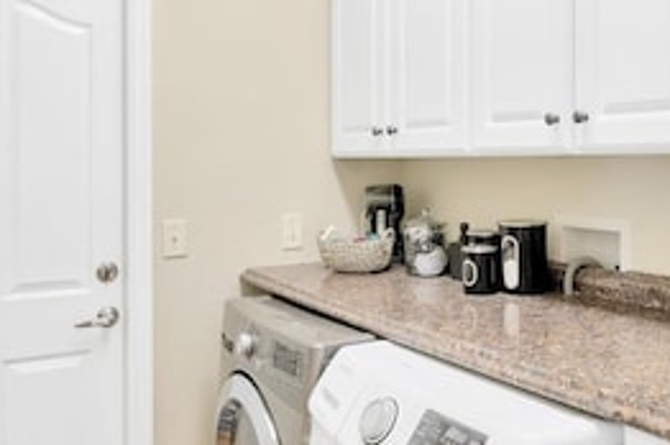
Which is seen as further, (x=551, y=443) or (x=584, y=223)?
(x=584, y=223)

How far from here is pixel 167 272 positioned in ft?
7.96

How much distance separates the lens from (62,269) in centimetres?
233

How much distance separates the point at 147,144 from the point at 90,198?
0.23 m

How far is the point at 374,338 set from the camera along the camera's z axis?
68.2 inches

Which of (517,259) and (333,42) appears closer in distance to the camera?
(517,259)

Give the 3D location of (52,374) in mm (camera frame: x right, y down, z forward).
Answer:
(-803, 433, 2328)

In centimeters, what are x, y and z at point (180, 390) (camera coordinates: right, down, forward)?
(-47, 52, 246)

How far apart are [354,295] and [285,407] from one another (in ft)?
1.28

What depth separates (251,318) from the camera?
2.02 m

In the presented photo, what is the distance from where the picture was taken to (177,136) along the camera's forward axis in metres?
2.41

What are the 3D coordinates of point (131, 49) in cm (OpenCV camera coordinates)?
(-60, -52, 232)

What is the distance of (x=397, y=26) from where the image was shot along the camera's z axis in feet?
7.38

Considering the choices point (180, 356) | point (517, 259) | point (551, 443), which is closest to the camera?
point (551, 443)

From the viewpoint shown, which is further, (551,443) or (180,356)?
(180,356)

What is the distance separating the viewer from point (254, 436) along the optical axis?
1.95 metres

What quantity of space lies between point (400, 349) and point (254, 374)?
0.48 meters

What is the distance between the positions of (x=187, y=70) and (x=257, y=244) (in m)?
0.60

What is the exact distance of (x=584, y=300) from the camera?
192 centimetres

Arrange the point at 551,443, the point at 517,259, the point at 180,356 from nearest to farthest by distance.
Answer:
the point at 551,443 < the point at 517,259 < the point at 180,356

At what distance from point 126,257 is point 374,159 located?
92 centimetres

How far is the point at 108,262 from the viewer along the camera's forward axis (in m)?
2.37

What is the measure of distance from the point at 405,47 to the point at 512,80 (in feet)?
1.63
